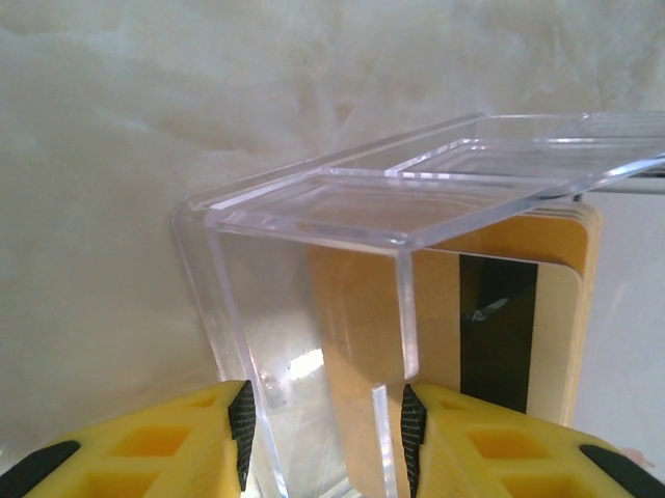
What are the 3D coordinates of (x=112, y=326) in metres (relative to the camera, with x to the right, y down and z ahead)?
(-0.042, 0.015, 0.080)

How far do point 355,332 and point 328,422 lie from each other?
44mm

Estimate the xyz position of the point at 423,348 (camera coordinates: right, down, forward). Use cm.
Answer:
(2.1, 2.0, 8.7)

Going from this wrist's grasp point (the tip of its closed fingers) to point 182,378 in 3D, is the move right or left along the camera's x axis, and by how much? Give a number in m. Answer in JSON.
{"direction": "left", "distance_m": 0.033}

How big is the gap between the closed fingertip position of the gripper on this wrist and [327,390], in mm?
27

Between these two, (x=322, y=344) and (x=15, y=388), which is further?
(x=322, y=344)

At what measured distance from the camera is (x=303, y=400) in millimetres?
115

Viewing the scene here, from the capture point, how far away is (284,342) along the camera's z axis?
10.6 cm

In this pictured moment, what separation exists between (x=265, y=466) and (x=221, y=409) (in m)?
0.050

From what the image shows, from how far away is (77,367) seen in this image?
0.258 ft

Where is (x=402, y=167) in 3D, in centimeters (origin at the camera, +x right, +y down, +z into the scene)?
(2.0, -2.2, 10.8)

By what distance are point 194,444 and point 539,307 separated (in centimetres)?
6.3

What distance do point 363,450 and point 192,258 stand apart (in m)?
0.073

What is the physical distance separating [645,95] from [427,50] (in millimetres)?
145

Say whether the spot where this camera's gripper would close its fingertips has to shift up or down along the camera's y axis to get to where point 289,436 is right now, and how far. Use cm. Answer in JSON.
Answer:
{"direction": "down", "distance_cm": 1.8}

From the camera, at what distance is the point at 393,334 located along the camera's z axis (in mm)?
86

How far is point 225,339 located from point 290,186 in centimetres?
3.9

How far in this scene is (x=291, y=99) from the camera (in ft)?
0.291

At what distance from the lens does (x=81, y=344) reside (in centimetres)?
7.8

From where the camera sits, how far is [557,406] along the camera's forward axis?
7.7 cm

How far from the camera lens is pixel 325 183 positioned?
9.6 cm

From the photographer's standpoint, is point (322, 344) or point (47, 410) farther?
point (322, 344)

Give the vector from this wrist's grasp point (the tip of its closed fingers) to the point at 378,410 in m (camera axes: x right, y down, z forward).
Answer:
(0.012, 0.005, 0.007)

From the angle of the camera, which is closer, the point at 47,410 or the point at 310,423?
the point at 47,410

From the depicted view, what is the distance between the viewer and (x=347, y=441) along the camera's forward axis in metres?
0.121
